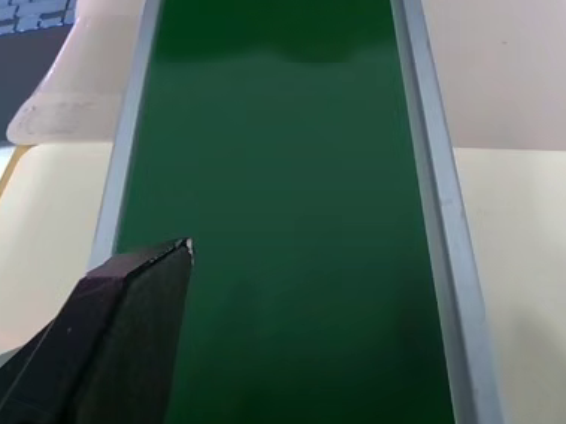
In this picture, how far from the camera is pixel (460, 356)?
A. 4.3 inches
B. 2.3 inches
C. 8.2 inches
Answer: A. 4.3 inches
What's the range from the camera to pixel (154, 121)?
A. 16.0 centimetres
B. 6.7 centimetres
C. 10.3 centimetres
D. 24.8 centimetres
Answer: A. 16.0 centimetres
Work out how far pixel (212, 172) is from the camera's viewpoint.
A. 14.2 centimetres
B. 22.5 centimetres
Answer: A. 14.2 centimetres
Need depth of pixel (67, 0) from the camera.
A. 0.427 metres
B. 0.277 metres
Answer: A. 0.427 metres
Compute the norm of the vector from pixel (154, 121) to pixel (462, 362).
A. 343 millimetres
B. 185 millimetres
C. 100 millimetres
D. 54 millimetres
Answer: C. 100 millimetres
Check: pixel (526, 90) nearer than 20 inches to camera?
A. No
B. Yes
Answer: B. Yes
